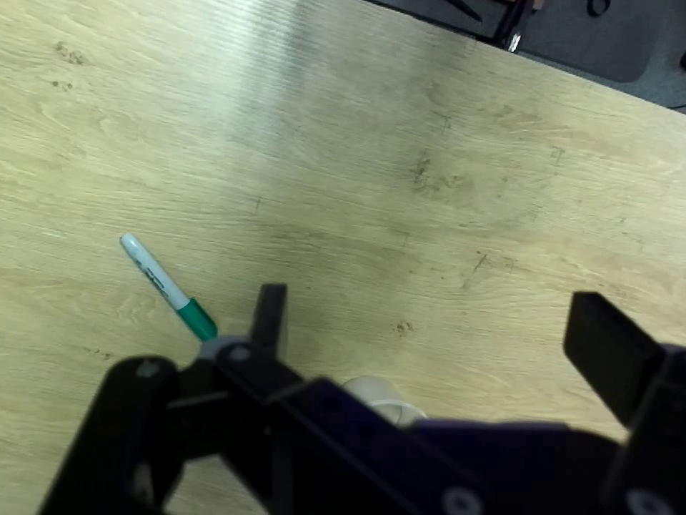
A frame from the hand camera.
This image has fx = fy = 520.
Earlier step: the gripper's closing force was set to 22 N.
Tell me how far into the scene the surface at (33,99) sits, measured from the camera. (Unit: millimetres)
Approx. 449 mm.
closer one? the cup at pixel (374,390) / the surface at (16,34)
The surface at (16,34).
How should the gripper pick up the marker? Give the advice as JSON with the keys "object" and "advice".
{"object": "marker", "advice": "Line the fingers up across its barrel, close gently near the middle, and avoid pulling on the cap."}
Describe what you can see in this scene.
A light wood-grain surface with some dark marks fills most of the view, and a white marker with a green cap lies on the left. Dark gripper parts cover much of the bottom, partly hiding a pale, round, cup-like object. Beyond the far edge of the surface there is a dark area with some black items.
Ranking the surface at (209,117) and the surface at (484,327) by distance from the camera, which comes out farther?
The surface at (484,327).
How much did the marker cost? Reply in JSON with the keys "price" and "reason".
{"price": null, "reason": "The photo can't show what the marker cost."}
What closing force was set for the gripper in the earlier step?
22 N
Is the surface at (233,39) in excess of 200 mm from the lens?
Yes.
